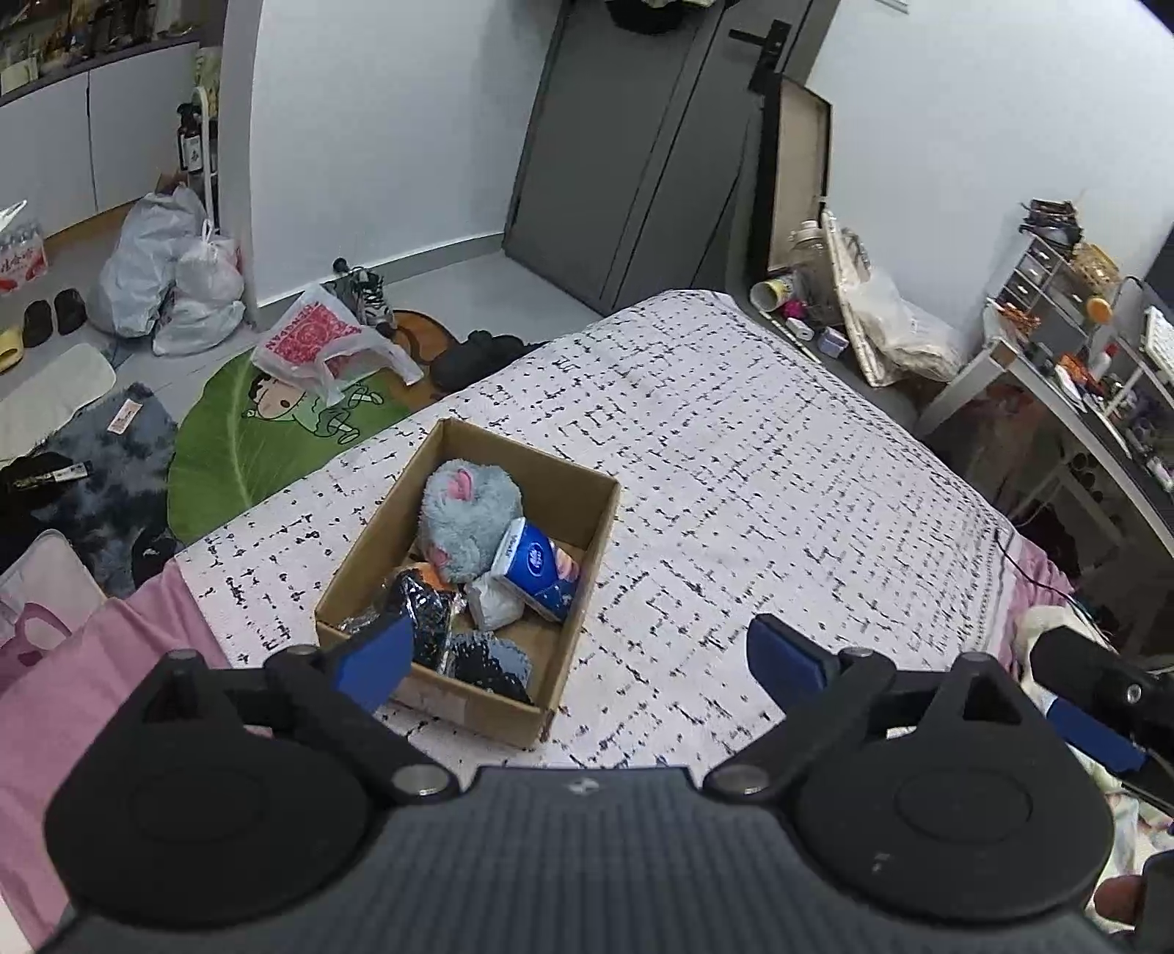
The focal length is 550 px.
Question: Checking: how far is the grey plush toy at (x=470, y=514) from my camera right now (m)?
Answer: It's roughly 0.39 metres from the lens.

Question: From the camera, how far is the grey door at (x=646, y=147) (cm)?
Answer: I'd say 130 centimetres.

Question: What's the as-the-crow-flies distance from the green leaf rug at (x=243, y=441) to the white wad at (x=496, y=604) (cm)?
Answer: Estimated: 90 centimetres.

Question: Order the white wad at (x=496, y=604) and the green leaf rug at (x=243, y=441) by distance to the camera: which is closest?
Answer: The white wad is in front.

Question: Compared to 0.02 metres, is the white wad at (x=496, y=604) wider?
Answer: Yes

